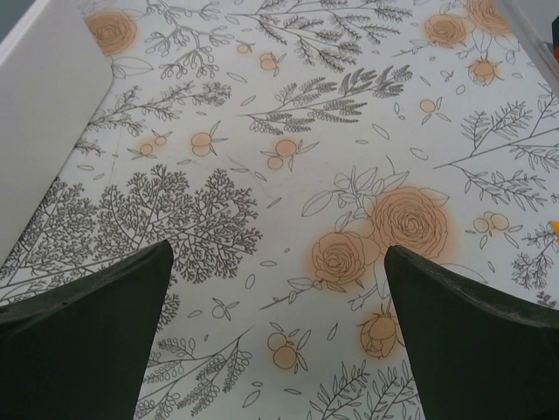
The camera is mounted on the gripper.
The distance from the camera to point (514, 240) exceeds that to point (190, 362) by 2.4 centimeters.
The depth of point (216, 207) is 17.8 centimeters.
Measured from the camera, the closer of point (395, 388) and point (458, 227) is point (395, 388).
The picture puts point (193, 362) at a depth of 15.2 centimeters.
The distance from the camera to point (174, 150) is 18.9 centimeters.
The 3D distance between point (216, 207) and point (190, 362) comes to 7.4 centimeters.
